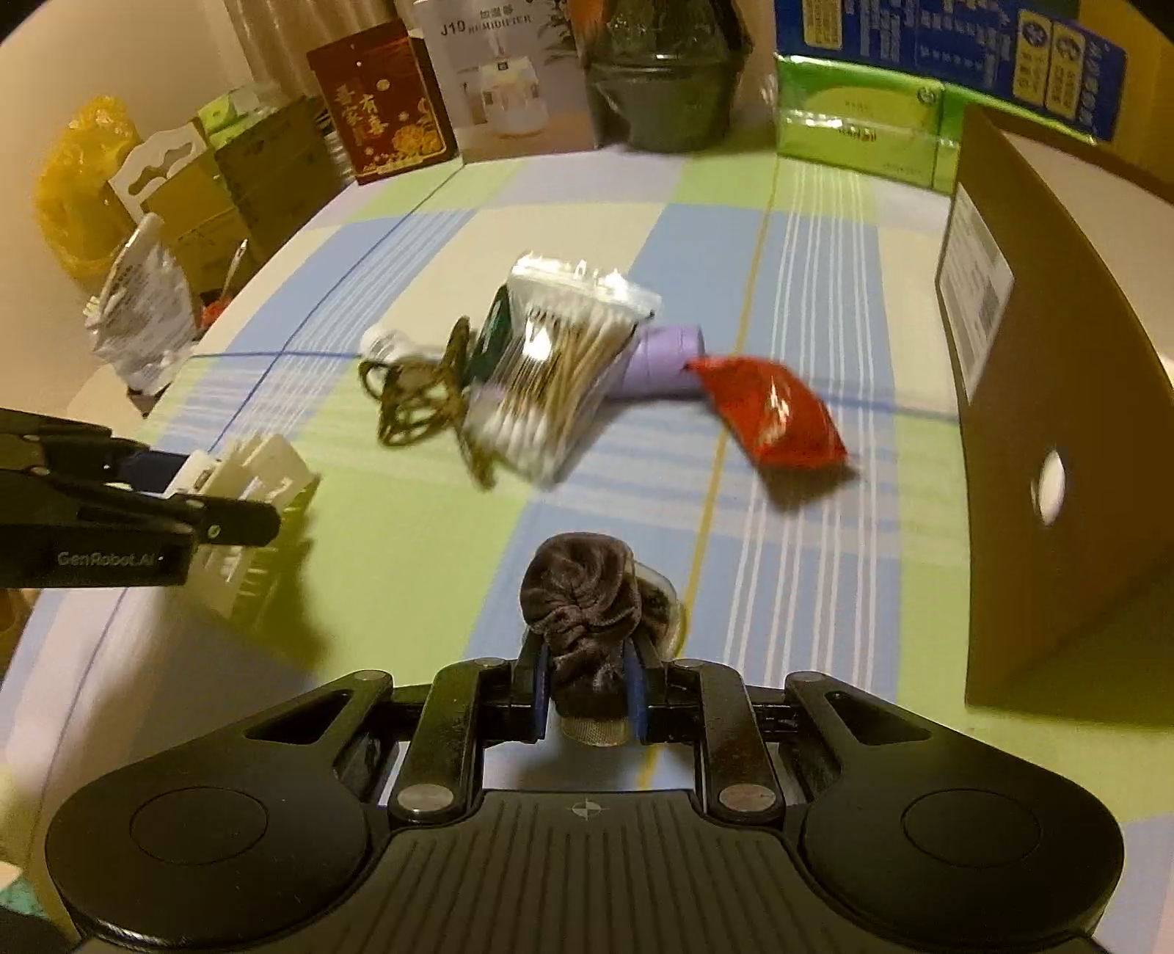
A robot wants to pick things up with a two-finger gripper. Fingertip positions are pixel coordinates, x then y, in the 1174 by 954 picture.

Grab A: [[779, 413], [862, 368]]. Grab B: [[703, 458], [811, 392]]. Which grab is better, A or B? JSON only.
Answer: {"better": "B", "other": "finger_hits_object"}

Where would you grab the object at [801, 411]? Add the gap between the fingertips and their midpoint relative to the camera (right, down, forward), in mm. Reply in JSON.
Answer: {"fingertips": [[681, 482], [841, 388]], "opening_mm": 82, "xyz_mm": [70, -29, 199]}

